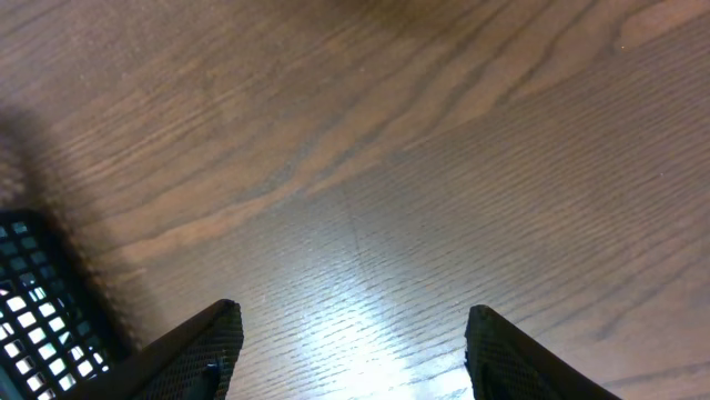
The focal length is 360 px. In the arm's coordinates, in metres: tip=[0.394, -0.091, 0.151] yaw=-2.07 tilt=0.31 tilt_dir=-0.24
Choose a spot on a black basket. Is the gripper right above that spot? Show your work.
Black basket: at (62, 346)
Where the gripper would land: (371, 218)
Gap right in the picture: about -0.208 m
Gap up in the picture: about -0.086 m
Picture right, in the arm's axes = (cos(yaw), sin(yaw)) = (cos(-2.07), sin(-2.07)) = (-0.479, -0.878)
Picture up, in the arm's axes = (-sin(yaw), cos(yaw)) = (0.878, -0.479)
Move = gap right * picture right + gap up * picture up = -0.208 * (-0.479, -0.878) + (-0.086) * (0.878, -0.479) = (0.024, 0.224) m
Target = tip + move = (0.394, -0.091) + (0.024, 0.224) = (0.418, 0.133) m
Distance to move = sqrt(0.024^2 + 0.224^2) = 0.225 m
Lined up (within 0.02 m)? 0.225 >= 0.02, so no
